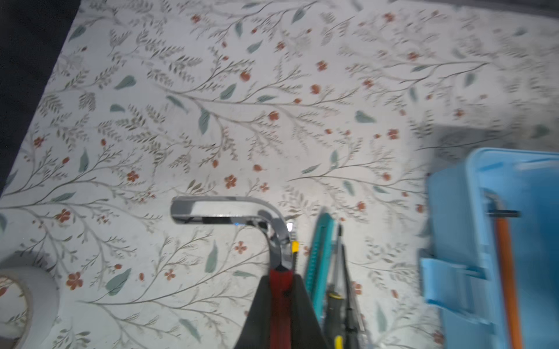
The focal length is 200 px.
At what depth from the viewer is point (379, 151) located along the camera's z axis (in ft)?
0.90

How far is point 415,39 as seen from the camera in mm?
315

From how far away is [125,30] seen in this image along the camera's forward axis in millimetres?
306

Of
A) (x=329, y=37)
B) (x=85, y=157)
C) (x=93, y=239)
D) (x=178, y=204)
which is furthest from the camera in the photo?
(x=329, y=37)

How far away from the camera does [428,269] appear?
0.758 ft

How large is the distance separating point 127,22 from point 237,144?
0.866 feet

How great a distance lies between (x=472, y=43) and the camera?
31.6 centimetres

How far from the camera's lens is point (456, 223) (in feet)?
0.69

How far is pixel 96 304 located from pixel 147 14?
39.1 centimetres

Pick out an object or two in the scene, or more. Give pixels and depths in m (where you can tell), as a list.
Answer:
- white tape roll (18,296)
- red-sleeved hex key (281,302): 0.084 m

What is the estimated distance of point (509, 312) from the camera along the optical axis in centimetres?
22.4

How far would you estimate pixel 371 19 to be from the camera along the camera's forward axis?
1.056 ft

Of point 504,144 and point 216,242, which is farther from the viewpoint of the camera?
point 504,144

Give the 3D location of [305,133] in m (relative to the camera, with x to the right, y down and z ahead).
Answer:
(0.036, -0.054, 0.277)

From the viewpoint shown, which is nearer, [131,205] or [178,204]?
[178,204]

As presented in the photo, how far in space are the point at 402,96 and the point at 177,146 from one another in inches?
13.09

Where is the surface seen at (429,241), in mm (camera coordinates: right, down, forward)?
(190, 79, 248)

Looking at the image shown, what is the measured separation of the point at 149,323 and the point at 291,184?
8.76 inches
